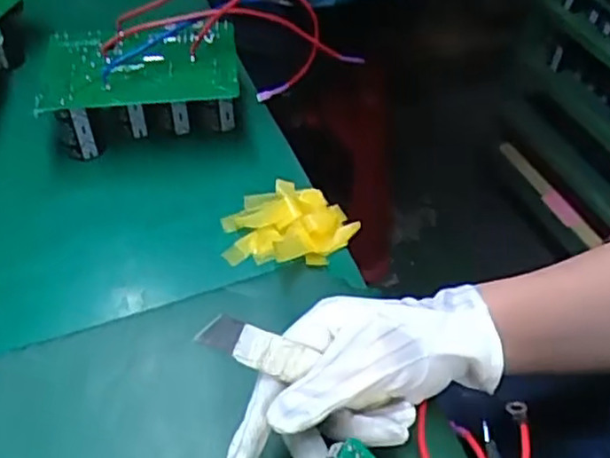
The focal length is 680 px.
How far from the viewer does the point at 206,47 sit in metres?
0.572

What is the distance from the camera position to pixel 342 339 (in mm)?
366

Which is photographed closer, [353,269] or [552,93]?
[353,269]

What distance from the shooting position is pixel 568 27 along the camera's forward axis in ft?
3.947

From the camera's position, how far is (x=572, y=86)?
1315 millimetres

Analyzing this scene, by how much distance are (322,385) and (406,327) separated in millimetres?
57

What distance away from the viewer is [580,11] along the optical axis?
3.950 feet

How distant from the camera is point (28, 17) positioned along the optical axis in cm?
63.8

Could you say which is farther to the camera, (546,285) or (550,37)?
(550,37)

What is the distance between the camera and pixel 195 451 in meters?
0.399

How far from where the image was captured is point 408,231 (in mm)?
1472

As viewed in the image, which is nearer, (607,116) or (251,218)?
(251,218)

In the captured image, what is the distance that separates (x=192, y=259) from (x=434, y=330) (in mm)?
193

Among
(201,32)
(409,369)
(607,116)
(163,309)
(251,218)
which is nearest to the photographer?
(409,369)

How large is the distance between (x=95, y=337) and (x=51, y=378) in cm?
3.8

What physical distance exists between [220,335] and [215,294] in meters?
0.133

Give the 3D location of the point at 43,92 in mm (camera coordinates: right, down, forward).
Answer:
(-201, -105, 520)

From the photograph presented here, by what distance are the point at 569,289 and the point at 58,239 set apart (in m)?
0.353

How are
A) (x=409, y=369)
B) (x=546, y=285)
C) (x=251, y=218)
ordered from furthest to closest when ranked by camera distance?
1. (x=251, y=218)
2. (x=546, y=285)
3. (x=409, y=369)

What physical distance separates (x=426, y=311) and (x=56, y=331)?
243mm

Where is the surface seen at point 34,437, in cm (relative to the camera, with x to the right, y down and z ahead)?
(-15.9, 12.2, 39.6)

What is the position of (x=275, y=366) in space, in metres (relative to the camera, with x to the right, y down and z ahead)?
(-0.015, 0.071, 0.354)

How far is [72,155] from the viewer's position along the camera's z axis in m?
0.551
